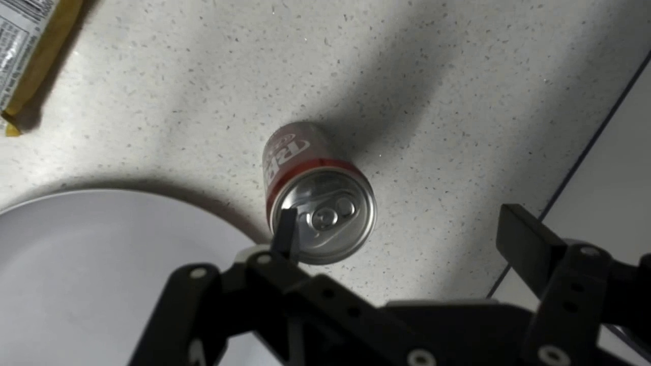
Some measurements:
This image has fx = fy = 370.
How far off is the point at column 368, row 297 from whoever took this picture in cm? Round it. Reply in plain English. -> Maybe 34 centimetres.
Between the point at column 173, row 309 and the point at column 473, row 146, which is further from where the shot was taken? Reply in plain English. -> The point at column 473, row 146 is the farther one.
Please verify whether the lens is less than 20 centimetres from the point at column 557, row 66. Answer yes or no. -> No
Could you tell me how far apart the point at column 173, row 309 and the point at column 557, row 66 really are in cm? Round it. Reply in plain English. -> I'd say 32 centimetres.
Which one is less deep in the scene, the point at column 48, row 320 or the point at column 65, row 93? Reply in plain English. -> The point at column 65, row 93 is closer.
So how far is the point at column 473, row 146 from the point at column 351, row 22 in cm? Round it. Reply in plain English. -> About 14 centimetres.
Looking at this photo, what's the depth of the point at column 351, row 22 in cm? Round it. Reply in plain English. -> Its depth is about 25 centimetres.
